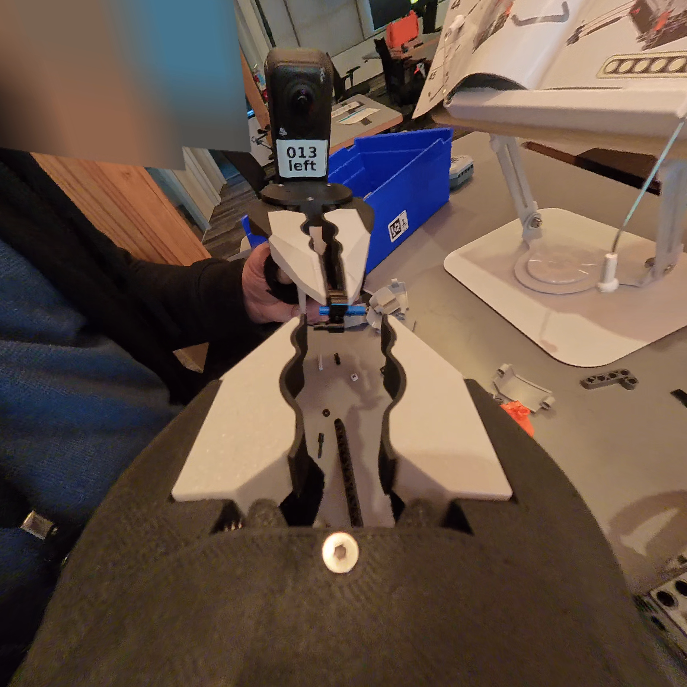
- From this vantage point, how far off is the spot at [623, 108]?
- 16.0 cm
- Calculate the distance from the spot at [181, 445] to the spot at [623, 108].
- 25.4 cm
- The spot at [79, 413] from the spot at [447, 135], distance?
- 53.9 cm
- So how far away from us is the spot at [614, 111] in this picture?
- 16.3 cm
- the depth at the spot at [385, 71]?
- 382.8 cm
- Determine whether the spot at [447, 135] is located at a distance greater than 20 cm from the camera.
- yes
- Which of the spot at [667, 450] or the spot at [181, 445] is the shorter distance from the camera?
- the spot at [181, 445]
